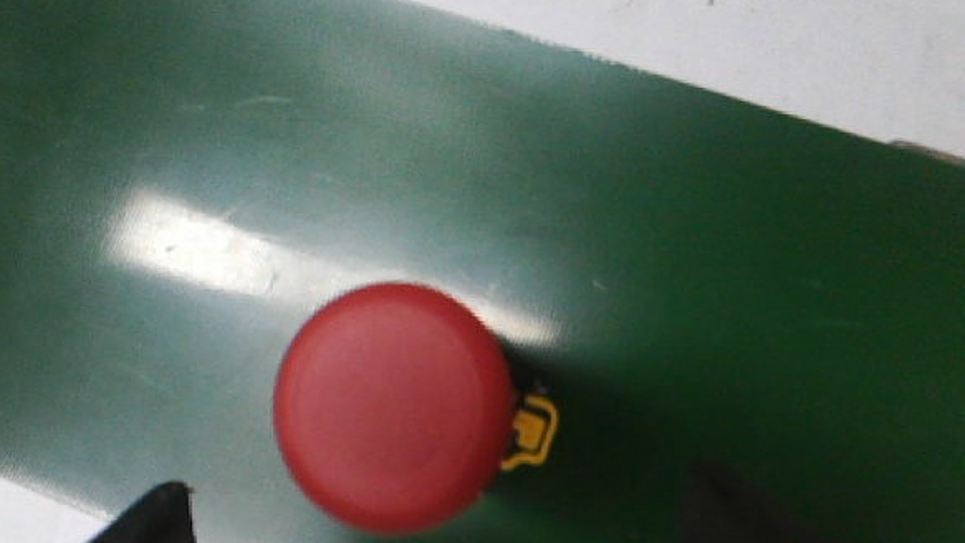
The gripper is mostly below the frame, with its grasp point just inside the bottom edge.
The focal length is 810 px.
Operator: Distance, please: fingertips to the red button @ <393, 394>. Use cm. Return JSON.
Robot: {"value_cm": 2.2}
